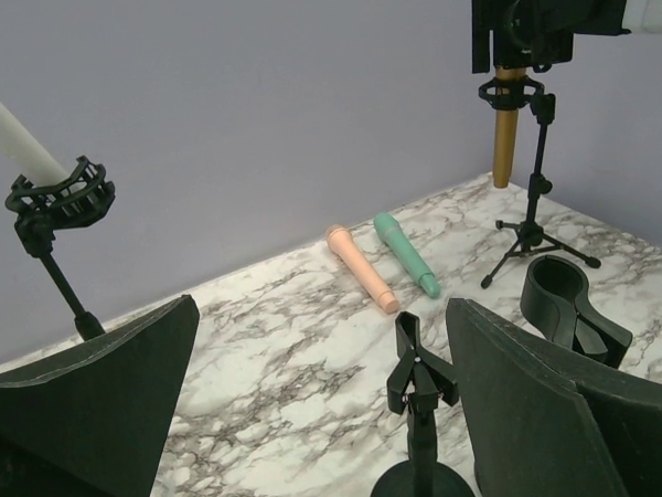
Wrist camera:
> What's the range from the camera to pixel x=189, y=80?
64.5 cm
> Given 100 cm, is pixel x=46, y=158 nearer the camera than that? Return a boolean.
true
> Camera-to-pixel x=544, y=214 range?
84.5 cm
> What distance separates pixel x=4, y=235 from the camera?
62.2 cm
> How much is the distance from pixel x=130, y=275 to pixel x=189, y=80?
33.4 cm
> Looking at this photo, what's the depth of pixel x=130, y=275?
73.6 cm
